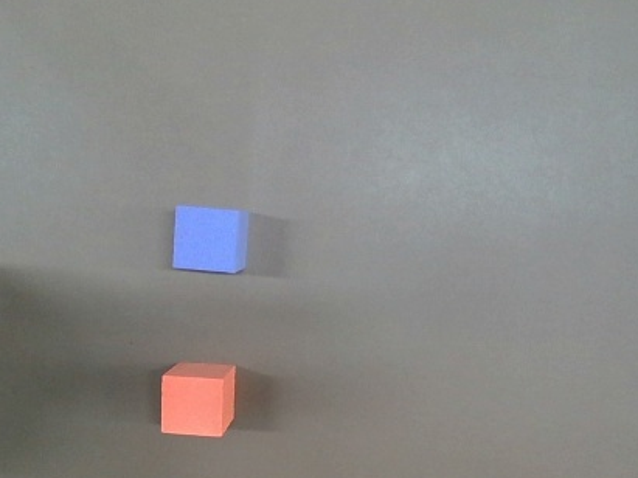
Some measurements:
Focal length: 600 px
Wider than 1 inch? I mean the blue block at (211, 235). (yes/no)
Yes.

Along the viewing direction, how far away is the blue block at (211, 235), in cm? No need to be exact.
About 57 centimeters from the camera.

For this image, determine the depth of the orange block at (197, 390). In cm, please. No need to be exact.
Maybe 60 centimeters.

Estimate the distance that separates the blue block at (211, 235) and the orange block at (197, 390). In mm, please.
About 155 millimeters.

